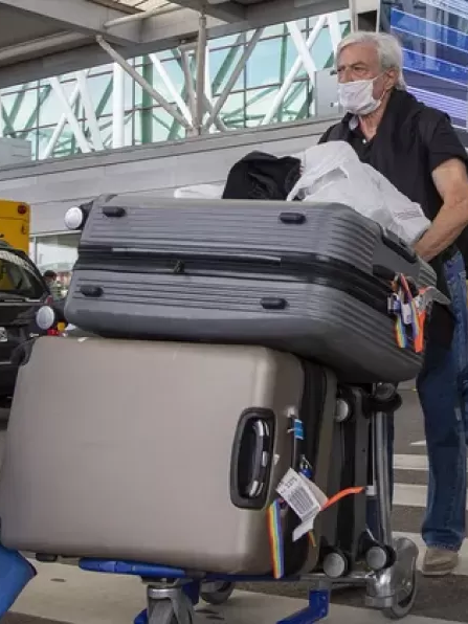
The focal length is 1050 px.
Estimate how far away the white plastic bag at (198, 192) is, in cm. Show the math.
Edge pixels: (173, 191), (223, 191)
Real span ~ 13.5 cm
Span in the image = 223 - 173 = 50 px
Depth = focal length * real span / span in the image = 1050 * 13.5 / 50 = 283.5 cm
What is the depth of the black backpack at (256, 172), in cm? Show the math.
Edge pixels: (227, 174), (299, 177)
Real span ~ 21.1 cm
Span in the image = sqrt((299 - 227)**2 + (177 - 174)**2) = 72 px
Depth = focal length * real span / span in the image = 1050 * 21.1 / 72 = 307.7 cm
